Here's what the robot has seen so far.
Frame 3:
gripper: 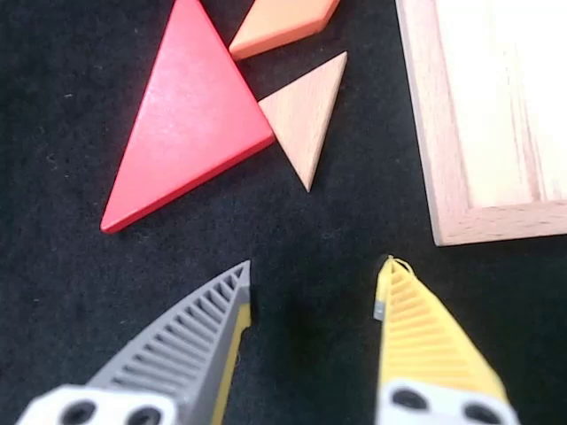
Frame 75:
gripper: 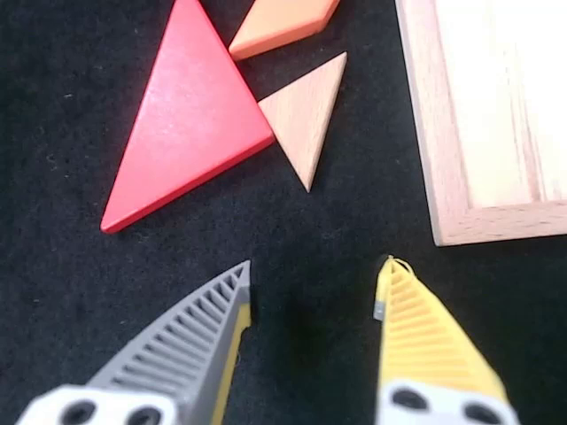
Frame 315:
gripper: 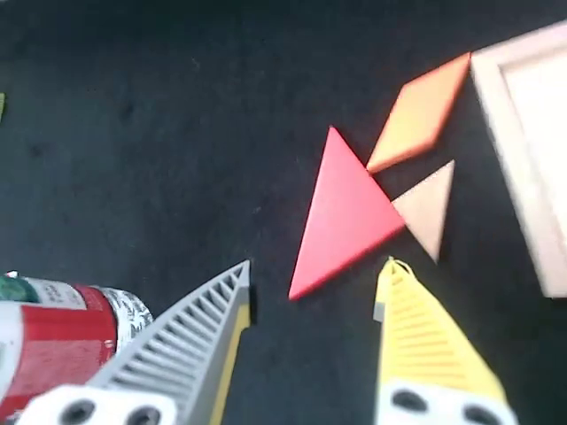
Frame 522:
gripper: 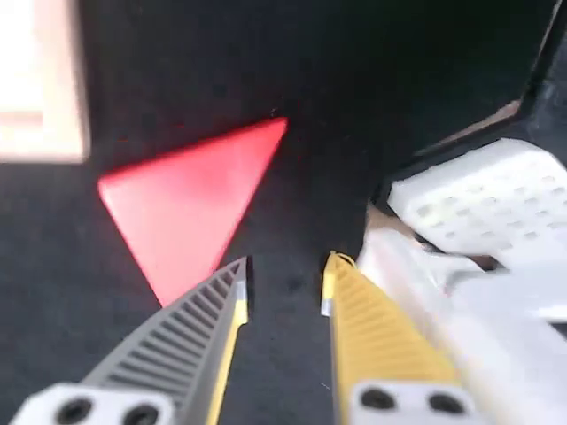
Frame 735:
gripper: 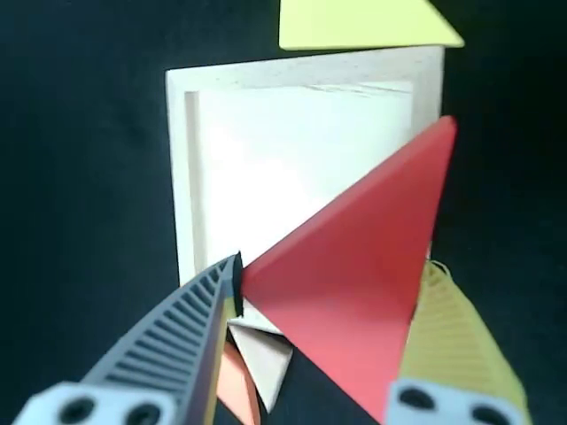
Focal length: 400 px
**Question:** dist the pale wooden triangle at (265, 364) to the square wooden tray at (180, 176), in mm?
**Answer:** about 100 mm

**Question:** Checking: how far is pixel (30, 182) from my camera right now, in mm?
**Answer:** about 259 mm

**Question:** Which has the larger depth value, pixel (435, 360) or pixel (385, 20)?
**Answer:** pixel (385, 20)

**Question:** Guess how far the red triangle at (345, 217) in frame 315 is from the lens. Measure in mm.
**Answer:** about 207 mm

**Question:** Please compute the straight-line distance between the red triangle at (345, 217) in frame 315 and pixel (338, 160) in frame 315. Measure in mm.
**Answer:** about 32 mm

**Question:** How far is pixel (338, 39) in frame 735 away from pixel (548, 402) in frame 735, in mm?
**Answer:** about 160 mm

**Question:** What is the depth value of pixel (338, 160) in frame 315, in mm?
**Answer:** about 217 mm

